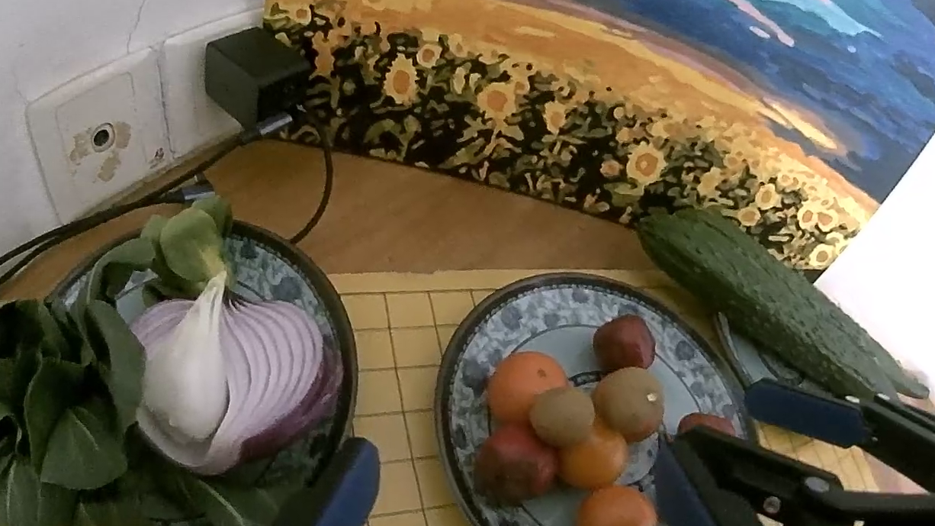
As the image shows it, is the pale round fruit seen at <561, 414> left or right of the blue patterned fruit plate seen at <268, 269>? right
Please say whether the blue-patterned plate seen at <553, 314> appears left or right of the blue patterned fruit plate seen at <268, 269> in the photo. right
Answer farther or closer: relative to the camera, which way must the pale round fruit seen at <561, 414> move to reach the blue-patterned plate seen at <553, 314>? farther
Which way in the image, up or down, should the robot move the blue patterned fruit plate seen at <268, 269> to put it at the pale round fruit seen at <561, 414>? down
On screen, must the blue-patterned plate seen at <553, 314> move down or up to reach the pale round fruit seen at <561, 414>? down
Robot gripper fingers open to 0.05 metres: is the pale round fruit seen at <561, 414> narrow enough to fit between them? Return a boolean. True
